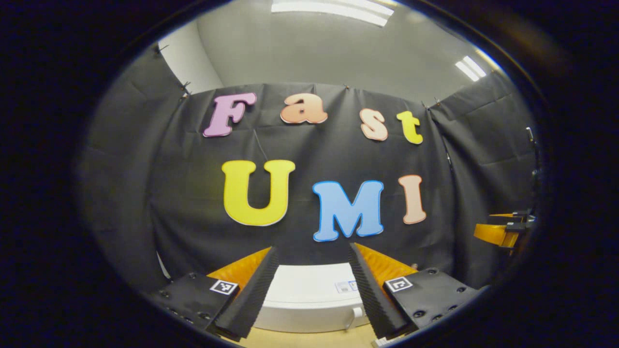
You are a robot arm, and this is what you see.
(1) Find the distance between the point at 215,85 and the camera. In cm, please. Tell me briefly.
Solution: 166.9 cm from the camera.
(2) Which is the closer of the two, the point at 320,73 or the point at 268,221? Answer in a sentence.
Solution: Pretty sure it's the point at 268,221.
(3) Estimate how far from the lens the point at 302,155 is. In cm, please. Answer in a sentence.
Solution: It's about 74.7 cm away.
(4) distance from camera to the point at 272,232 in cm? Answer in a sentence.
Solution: That's 62.7 cm.
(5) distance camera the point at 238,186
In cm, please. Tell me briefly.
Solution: Maybe 64.6 cm.
